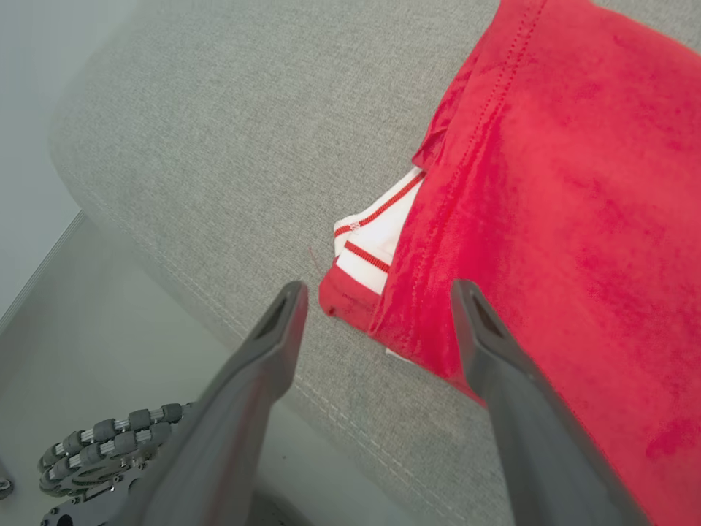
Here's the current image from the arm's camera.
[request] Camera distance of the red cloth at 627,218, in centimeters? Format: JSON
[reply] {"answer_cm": 12.1}
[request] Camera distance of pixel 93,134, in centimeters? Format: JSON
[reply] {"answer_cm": 31.6}
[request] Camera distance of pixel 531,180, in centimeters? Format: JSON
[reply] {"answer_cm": 13.4}
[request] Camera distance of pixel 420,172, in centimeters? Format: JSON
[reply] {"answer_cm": 18.2}
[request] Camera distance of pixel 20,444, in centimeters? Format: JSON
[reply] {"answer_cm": 63.7}
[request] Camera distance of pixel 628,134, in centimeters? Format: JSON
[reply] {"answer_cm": 12.9}
